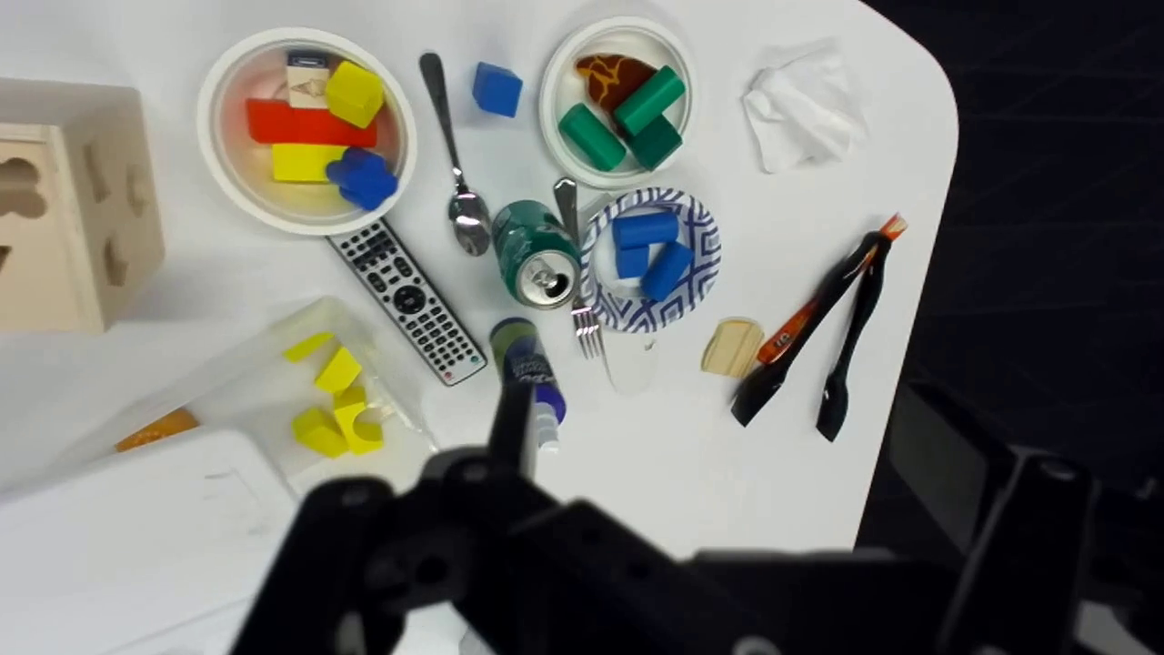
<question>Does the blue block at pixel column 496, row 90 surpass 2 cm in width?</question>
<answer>yes</answer>
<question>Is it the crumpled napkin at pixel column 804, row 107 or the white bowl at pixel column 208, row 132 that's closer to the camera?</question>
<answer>the white bowl</answer>
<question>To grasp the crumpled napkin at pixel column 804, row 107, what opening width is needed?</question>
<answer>about 10.7 cm</answer>
